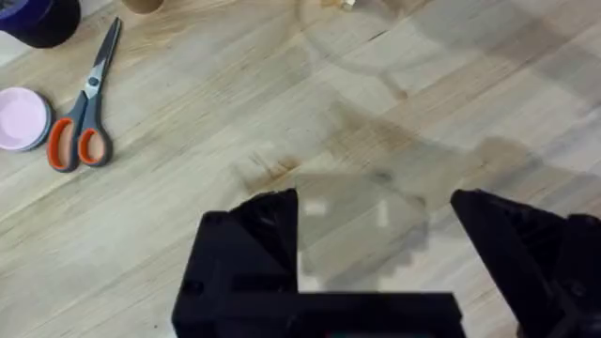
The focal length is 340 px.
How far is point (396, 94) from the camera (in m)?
0.434
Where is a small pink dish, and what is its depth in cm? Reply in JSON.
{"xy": [21, 116], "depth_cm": 43.0}
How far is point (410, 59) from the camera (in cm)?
43.8
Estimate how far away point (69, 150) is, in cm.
42.7
